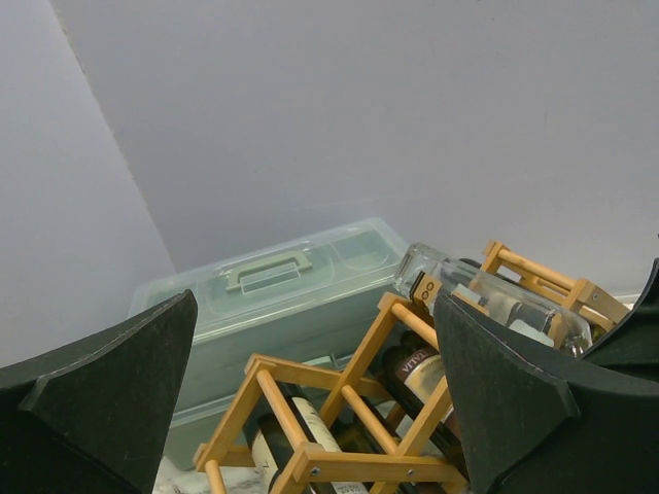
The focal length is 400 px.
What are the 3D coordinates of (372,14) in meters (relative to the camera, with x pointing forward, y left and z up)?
(0.541, -0.053, 0.321)

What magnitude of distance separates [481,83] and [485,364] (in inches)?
22.37

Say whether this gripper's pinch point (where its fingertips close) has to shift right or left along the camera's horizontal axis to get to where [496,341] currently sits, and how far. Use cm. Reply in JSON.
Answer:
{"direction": "right", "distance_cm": 4.6}

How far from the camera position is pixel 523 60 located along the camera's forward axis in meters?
0.550

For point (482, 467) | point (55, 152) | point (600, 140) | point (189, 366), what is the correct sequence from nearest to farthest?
point (482, 467)
point (189, 366)
point (55, 152)
point (600, 140)

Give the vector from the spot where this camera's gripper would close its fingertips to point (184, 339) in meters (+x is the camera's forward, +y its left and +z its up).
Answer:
(-0.011, 0.044, -0.011)

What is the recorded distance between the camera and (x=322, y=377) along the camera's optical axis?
1.382 ft

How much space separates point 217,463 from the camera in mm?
382

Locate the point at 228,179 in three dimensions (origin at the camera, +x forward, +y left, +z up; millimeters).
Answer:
(673, 175, 121)

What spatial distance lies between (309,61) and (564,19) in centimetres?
34.3

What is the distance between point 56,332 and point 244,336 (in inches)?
9.04

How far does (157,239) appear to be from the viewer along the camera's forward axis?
71.7 cm

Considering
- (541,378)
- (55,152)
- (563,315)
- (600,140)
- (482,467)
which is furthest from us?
(600,140)

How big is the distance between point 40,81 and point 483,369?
2.087ft

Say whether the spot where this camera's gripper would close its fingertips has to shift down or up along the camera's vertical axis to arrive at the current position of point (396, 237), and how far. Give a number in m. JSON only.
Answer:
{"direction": "up", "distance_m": 0.041}

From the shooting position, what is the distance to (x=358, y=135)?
0.621m

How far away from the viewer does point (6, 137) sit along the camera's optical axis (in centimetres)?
45.7

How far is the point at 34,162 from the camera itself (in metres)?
0.488

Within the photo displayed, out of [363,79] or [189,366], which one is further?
[363,79]

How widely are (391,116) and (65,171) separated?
0.461m

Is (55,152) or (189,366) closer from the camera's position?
(189,366)

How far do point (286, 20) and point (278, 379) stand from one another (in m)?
0.472

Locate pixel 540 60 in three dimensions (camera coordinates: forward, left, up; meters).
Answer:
(0.548, -0.285, 0.264)

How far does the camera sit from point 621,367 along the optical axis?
263 mm

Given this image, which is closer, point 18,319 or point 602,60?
point 18,319

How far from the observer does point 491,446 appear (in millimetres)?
97

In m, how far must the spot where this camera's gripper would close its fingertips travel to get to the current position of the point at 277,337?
0.372
